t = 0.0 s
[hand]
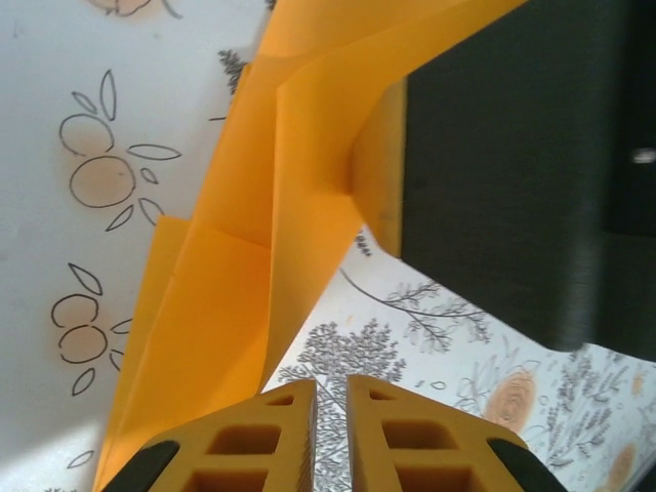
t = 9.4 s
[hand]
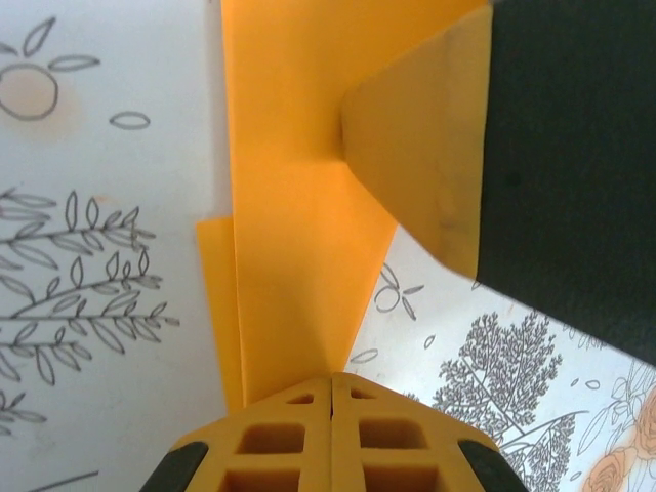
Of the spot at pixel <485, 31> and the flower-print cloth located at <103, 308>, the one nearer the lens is the spot at pixel <485, 31>.
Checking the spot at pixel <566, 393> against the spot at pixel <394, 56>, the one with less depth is the spot at pixel <394, 56>.
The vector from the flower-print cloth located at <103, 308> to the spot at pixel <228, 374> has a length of 2.8 cm.
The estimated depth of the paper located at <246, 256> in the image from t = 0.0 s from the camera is 10.6 cm.
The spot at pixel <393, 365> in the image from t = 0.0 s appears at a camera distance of 14.5 cm.
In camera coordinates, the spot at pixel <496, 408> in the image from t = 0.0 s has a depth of 18.8 cm.
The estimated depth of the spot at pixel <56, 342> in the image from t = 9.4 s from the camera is 7.0 cm.
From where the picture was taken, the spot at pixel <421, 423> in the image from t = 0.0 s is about 7.1 cm away.
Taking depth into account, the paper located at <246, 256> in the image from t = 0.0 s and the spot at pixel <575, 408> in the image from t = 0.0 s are 23.0 cm apart.
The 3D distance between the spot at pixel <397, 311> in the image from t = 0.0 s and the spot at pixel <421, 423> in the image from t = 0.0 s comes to 7.2 cm.
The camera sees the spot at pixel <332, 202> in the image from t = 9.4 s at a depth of 8.6 cm.
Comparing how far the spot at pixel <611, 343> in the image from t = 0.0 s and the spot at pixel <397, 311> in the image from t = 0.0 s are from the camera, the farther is the spot at pixel <397, 311> in the image from t = 0.0 s.
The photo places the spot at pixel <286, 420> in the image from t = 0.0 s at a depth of 7.0 cm.
